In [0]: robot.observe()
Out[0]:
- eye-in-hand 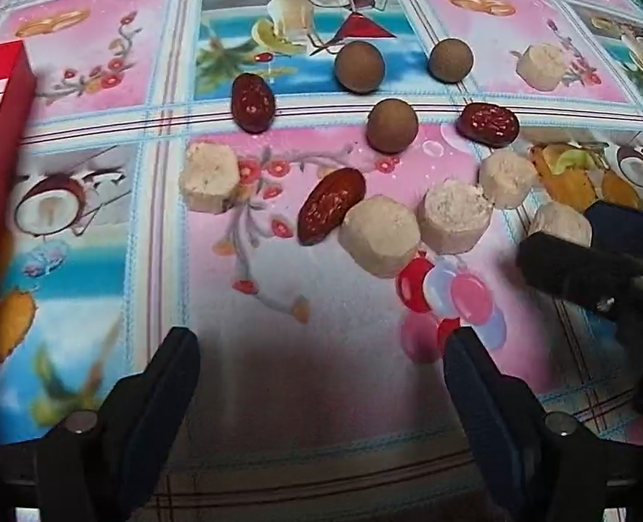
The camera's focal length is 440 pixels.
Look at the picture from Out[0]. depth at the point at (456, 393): 11 centimetres
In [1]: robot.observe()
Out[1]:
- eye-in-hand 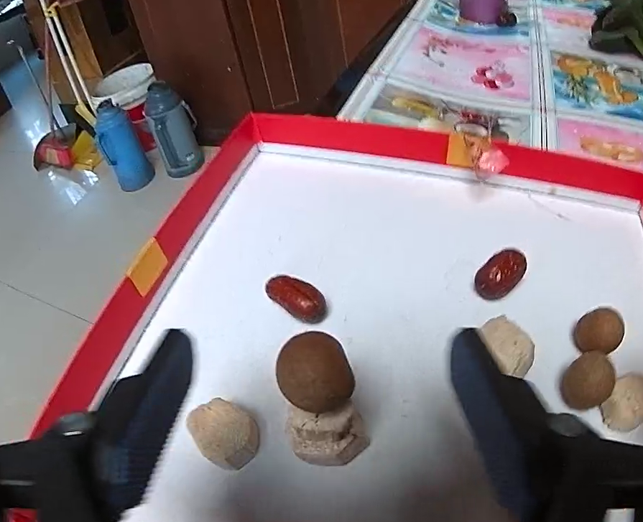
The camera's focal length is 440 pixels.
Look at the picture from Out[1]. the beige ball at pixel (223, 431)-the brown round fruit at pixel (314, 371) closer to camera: the brown round fruit
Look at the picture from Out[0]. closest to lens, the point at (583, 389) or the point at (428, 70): the point at (583, 389)
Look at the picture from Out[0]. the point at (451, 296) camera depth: 15 centimetres
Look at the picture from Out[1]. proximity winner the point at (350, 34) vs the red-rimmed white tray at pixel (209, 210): the red-rimmed white tray at pixel (209, 210)
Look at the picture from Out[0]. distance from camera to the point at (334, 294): 15 centimetres
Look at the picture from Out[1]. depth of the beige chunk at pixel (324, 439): 14 centimetres
